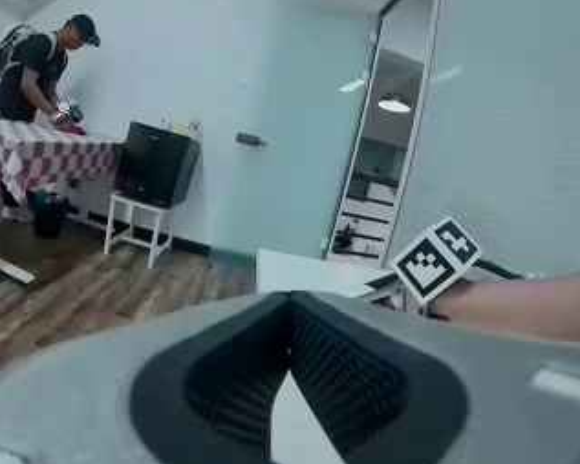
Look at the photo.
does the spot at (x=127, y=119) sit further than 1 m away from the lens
Yes.
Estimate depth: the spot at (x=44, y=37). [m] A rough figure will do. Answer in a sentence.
Along the camera's viewing axis, the spot at (x=44, y=37) is 1.1 m out.
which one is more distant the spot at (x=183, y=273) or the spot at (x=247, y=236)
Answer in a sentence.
Ranking the spot at (x=183, y=273) and the spot at (x=247, y=236) by depth, the farther comes out as the spot at (x=247, y=236).
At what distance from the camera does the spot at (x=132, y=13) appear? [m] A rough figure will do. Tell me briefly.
The spot at (x=132, y=13) sits 1.6 m from the camera.
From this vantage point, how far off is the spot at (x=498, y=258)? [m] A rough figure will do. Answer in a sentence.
The spot at (x=498, y=258) lies at roughly 0.7 m from the camera.
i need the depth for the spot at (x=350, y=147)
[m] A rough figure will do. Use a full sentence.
The distance from the camera to the spot at (x=350, y=147) comes out to 2.1 m.
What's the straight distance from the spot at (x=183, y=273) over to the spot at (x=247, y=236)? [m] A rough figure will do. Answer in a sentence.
A string stretched from the spot at (x=183, y=273) to the spot at (x=247, y=236) would measure 0.6 m.
